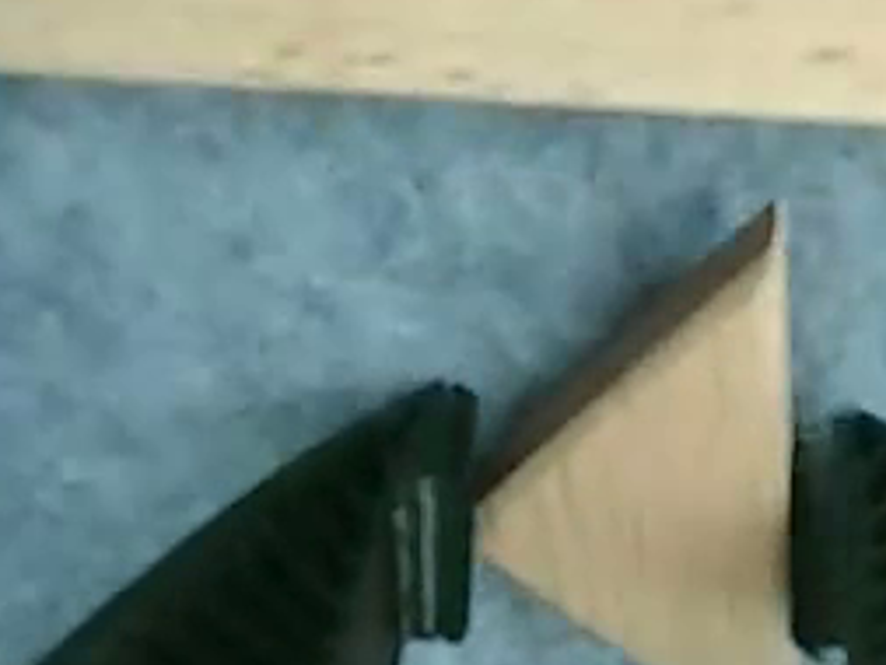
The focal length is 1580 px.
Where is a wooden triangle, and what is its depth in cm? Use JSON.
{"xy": [698, 530], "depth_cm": 10.6}
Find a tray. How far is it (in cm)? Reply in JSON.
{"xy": [495, 8], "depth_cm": 8.6}
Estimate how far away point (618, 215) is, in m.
0.101
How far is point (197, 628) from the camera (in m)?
0.094
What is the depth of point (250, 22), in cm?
8.8
